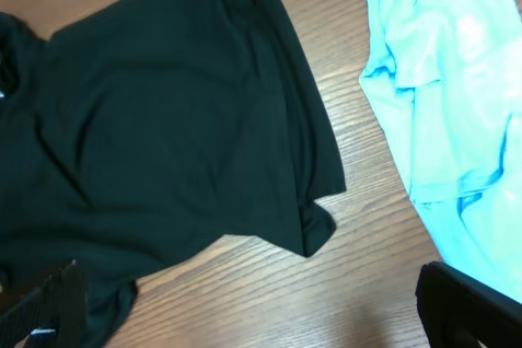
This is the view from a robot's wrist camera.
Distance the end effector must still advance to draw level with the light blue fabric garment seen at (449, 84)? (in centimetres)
32.1
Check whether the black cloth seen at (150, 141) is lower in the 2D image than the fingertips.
no
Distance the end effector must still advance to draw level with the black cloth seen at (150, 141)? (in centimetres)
38.0
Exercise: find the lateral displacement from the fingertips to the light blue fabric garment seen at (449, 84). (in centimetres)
22.1 right
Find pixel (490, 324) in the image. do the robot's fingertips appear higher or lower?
higher
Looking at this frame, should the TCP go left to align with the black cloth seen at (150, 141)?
yes
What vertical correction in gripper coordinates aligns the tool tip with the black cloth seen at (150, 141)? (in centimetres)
12.4 down
